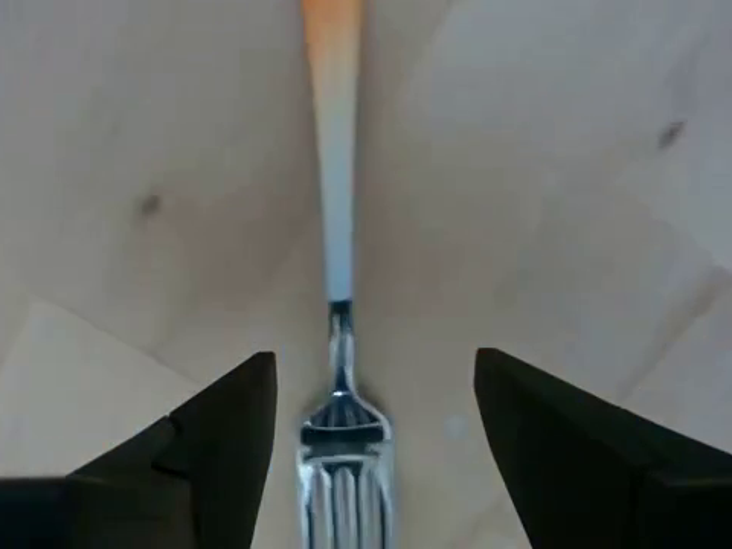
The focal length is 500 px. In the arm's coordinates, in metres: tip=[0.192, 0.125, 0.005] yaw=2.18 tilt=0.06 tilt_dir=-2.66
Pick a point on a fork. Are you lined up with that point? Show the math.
Fork: pixel (340, 366)
Where the gripper would land: (366, 341)
Gap right in the picture ≈ -0.006 m
Gap up in the picture ≈ -0.007 m
Picture right, in the arm's axes = (cos(yaw), sin(yaw)) = (cos(2.18), sin(2.18)) = (-0.572, 0.820)
Picture up, in the arm's axes = (-sin(yaw), cos(yaw)) = (-0.820, -0.572)
Move = gap right × picture right + gap up × picture up = -0.006 × (-0.572, 0.820) + (-0.007) × (-0.820, -0.572) = (0.009, -0.001) m
Goal = tip + move = (0.192, 0.125) + (0.009, -0.001) = (0.201, 0.124) m
Length of the move = √(0.009² + (-0.001)²) = 0.009 m
Lined up (within 0.02 m)? 0.009 < 0.02, so yes
